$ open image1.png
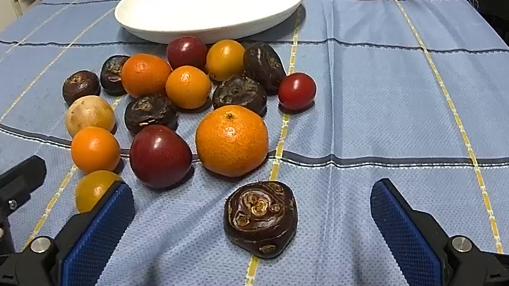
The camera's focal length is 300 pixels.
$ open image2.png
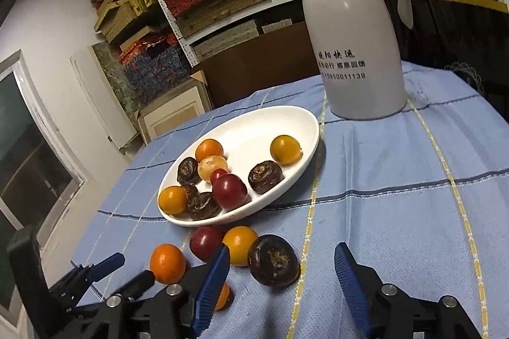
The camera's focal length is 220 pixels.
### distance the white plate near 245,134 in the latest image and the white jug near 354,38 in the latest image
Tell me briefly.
Around 0.247 m, point to point.

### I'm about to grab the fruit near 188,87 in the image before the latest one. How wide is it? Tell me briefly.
Just about 0.037 m.

